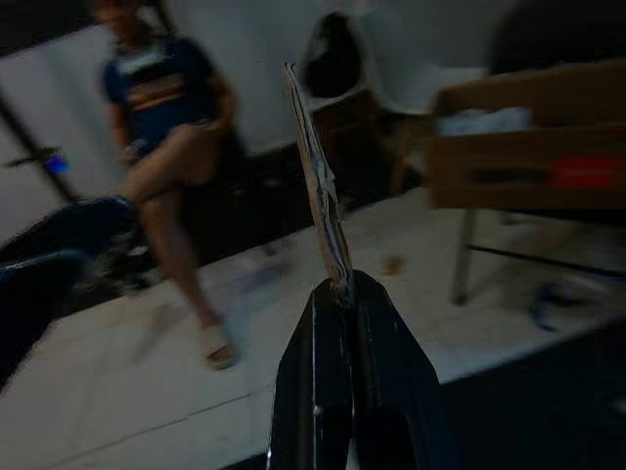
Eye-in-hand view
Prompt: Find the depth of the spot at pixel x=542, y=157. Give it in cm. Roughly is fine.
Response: Approximately 84cm.

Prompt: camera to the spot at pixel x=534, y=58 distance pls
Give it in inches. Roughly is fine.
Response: Approximately 39in.

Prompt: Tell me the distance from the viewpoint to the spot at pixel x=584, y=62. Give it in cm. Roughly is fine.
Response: Approximately 94cm.

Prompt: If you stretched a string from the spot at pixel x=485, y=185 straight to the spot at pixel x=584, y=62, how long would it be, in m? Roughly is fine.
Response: Approximately 0.40m.

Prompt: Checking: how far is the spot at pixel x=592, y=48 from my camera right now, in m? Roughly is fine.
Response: Approximately 0.92m.

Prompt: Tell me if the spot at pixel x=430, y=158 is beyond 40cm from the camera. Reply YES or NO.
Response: YES.

